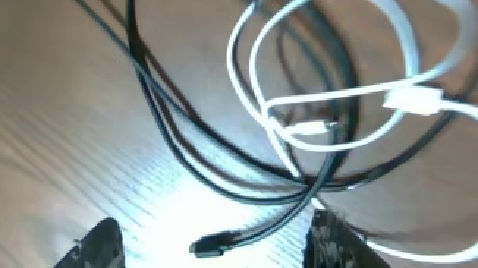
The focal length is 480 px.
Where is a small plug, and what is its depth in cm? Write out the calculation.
Position in the image: (211, 245)
Edge pixels: (189, 251), (234, 241)
Apparent span = sqrt((234 - 189)^2 + (251 - 241)^2) = 46 px
True span: about 3.2 cm
Distance = focal length * true span / apparent span = 480 * 3.2 / 46 = 33.4 cm
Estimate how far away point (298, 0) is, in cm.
28.7
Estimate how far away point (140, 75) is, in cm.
33.1
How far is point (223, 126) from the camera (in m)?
0.311
